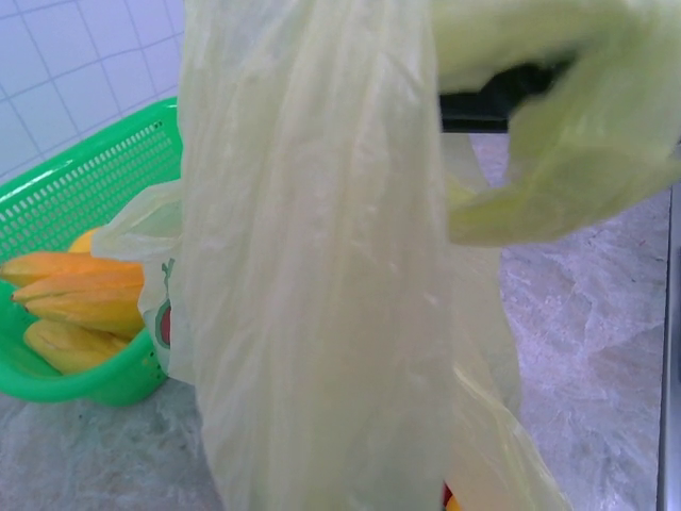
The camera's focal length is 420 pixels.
Input: I'd like to know which is nearer the camera: the basket at [75, 192] or the surface at [128, 458].
Output: surface at [128, 458]
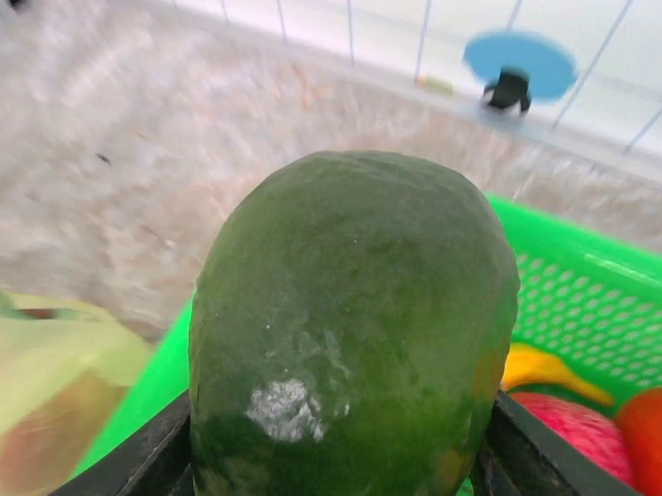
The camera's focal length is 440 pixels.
Input: I'd like to know which is nearer the camera: the fruit at [351, 307] or the green basket at [600, 296].
Output: fruit
